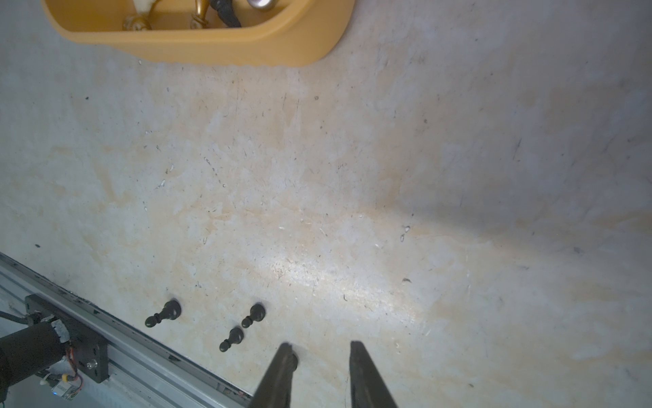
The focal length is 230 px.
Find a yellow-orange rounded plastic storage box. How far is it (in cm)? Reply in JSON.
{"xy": [288, 36], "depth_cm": 12.0}
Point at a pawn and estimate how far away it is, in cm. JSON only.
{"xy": [256, 313], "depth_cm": 21.8}
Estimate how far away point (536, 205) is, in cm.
13.9
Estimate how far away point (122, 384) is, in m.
0.332
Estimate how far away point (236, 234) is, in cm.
22.3
